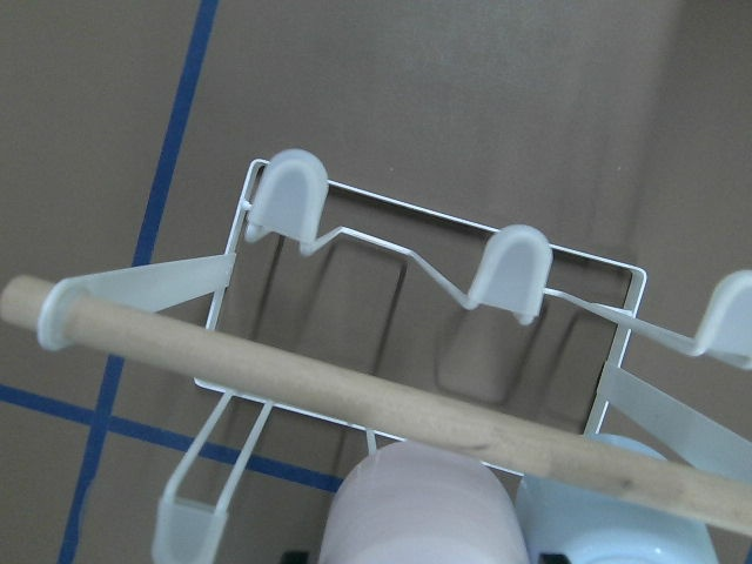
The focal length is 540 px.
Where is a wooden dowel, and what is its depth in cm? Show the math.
Position in the image: (241, 364)
Edges: (406, 436), (419, 391)
Apparent size = √((419 - 406)² + (436 - 391)²) = 47 px
Physical size ≈ 1.2 cm
Depth = focal length × physical size / apparent size = 540 × 1.2 / 47 = 13.8 cm
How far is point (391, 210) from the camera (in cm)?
31.0
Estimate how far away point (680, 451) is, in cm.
22.6
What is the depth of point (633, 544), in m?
0.162
